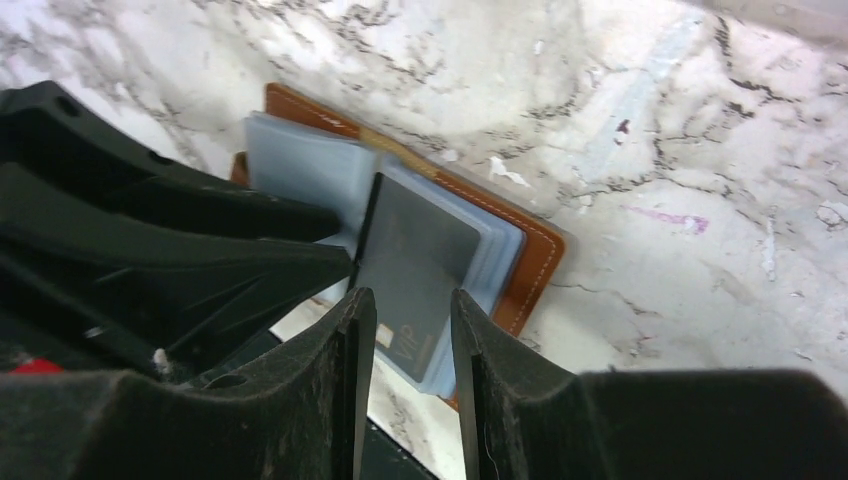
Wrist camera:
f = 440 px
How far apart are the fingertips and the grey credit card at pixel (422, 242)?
About 36 mm

